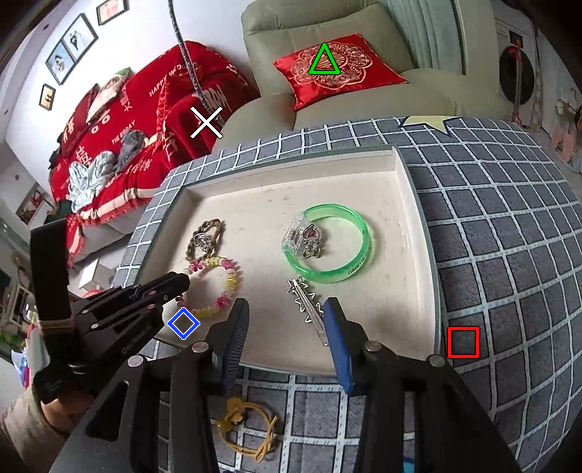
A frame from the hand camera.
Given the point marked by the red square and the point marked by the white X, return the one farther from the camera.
point marked by the white X
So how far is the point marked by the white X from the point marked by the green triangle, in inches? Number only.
20.0
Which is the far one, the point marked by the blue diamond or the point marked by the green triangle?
point marked by the green triangle
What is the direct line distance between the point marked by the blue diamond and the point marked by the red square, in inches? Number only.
9.8
